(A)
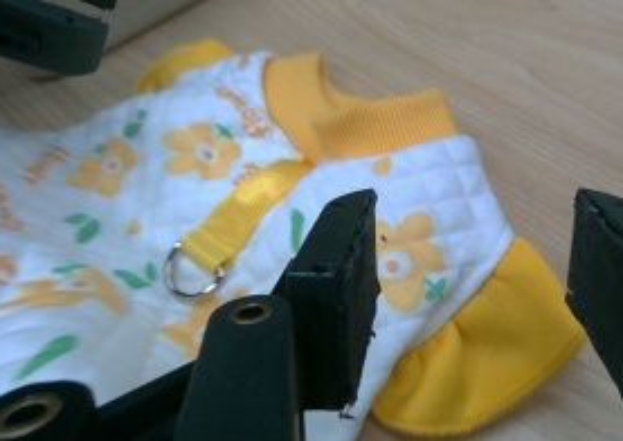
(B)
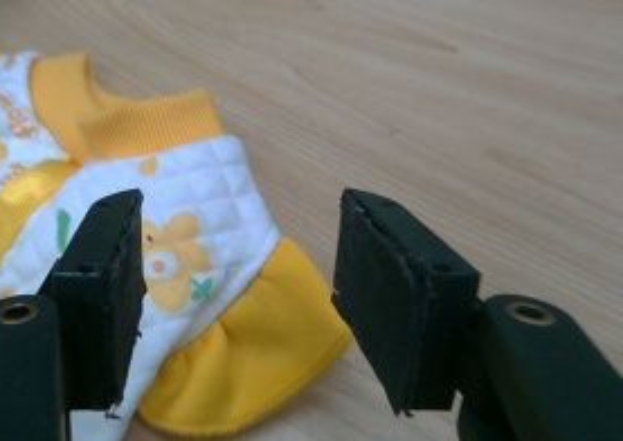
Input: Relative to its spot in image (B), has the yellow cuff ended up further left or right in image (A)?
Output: right
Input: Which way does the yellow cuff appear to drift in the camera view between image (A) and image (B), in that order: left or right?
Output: left
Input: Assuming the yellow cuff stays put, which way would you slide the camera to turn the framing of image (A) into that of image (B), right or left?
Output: right
